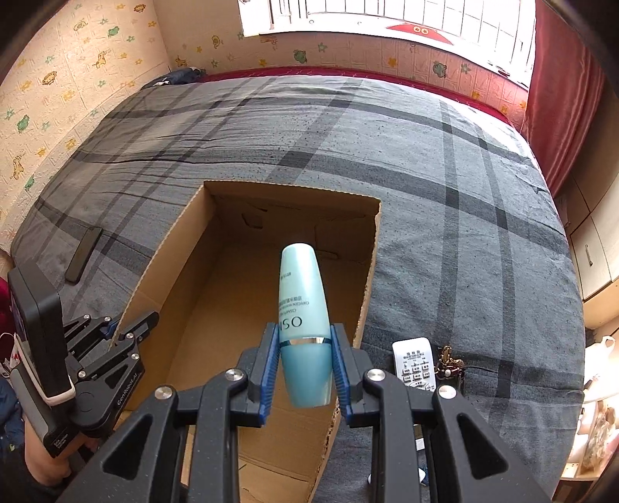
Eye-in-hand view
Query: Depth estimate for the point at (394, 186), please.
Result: about 382 mm
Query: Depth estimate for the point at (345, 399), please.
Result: about 73 mm
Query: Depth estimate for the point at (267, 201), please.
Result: about 266 mm
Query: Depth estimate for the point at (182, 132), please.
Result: about 573 mm
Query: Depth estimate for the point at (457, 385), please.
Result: about 217 mm
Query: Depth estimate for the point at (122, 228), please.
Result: about 398 mm
